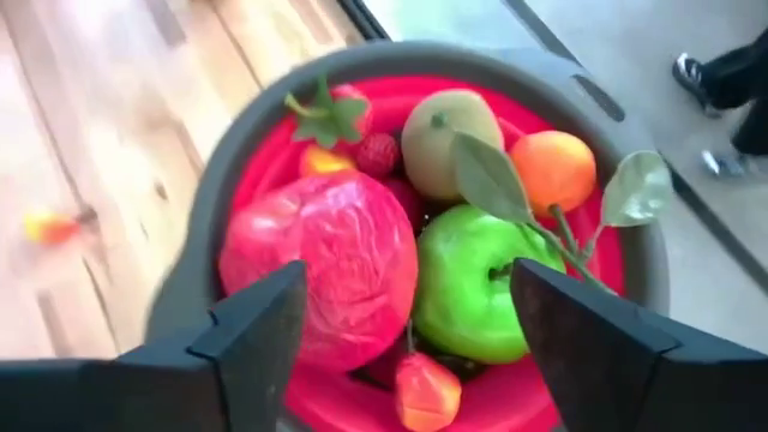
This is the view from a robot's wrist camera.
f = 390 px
If someone said the camera shows the small round orange fruit at [553, 157] on the gripper's right, would you disagree or agree?
=> agree
To set a sponge in the same half of the image as the part of the bowl at [543, 95], should the robot put it in the right or left half?
=> right
A gripper heading camera-right to come level with the small round orange fruit at [553, 157] halts here. Which error is this, stopped short or overshot?
=> stopped short
